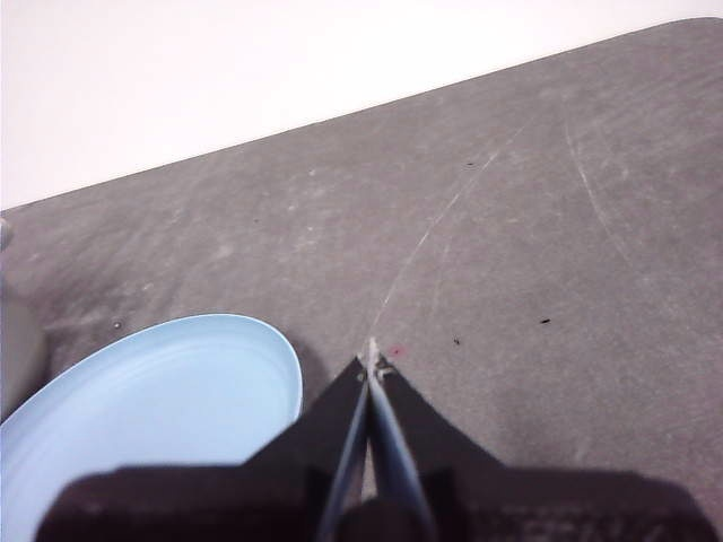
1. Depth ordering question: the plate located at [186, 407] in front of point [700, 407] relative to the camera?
No.
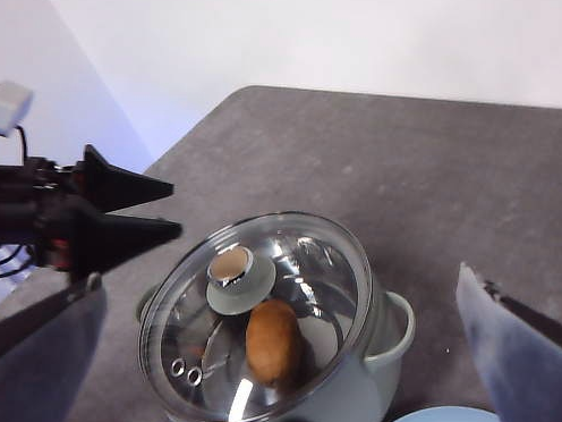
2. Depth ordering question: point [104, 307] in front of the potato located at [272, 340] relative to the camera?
Yes.
